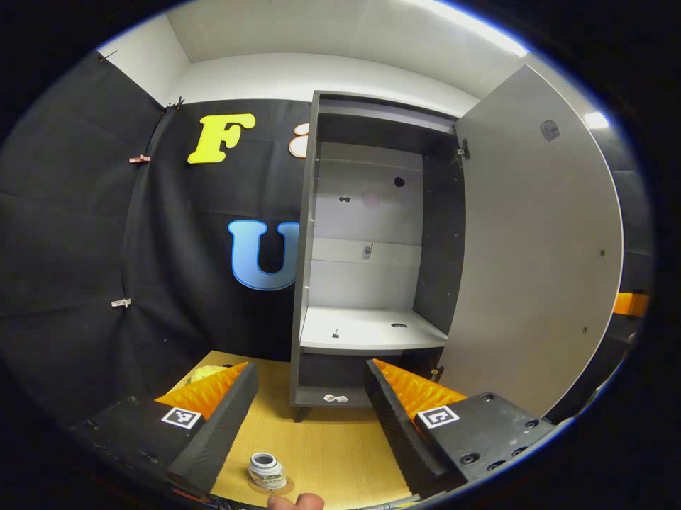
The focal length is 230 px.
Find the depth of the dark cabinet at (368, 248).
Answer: 70 centimeters
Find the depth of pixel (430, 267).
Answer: 63 centimeters
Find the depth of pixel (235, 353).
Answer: 81 centimeters
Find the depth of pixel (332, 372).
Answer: 58 centimeters
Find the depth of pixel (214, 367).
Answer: 54 centimeters
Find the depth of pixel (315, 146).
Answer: 41 centimeters
